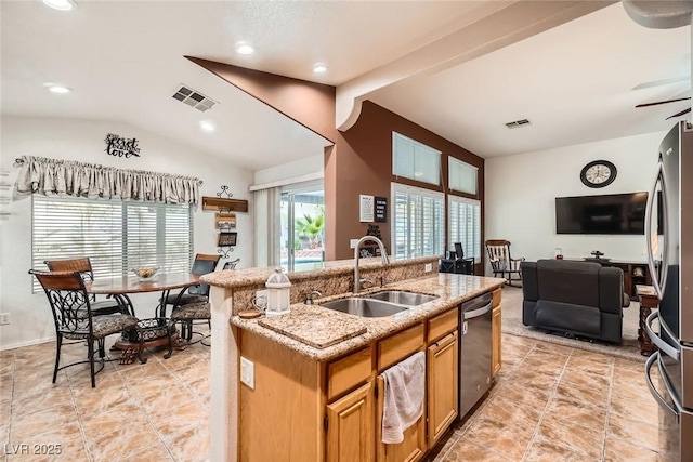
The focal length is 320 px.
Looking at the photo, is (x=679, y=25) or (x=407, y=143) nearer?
(x=679, y=25)

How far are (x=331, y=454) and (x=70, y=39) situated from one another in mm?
3305

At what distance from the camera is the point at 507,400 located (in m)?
2.51

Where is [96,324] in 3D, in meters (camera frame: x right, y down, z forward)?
(-2.29, 0.85, 2.96)

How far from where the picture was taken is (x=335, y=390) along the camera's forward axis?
124 cm

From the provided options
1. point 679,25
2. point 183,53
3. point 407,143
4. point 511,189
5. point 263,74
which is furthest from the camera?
point 511,189

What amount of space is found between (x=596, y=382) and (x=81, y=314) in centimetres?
483

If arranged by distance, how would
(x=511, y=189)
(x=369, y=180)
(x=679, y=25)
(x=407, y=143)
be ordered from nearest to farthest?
(x=679, y=25) < (x=369, y=180) < (x=407, y=143) < (x=511, y=189)

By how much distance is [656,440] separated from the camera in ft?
6.57

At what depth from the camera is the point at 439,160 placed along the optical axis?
5.95 metres

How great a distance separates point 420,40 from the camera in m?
2.83

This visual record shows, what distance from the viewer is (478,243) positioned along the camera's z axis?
7.36m

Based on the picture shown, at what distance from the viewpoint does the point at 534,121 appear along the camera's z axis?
5105 mm

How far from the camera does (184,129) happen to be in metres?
4.42

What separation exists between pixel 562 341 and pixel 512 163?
15.4 feet

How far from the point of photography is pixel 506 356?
3.33 metres

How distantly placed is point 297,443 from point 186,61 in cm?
304

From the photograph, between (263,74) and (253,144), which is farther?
(253,144)

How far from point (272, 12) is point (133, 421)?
3059mm

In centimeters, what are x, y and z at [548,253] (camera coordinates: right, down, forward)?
(427, 48, 682)

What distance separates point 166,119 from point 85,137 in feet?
3.55

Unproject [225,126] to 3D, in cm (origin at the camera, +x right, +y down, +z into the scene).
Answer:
(-154, -134, 411)

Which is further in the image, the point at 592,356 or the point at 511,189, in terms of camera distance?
the point at 511,189
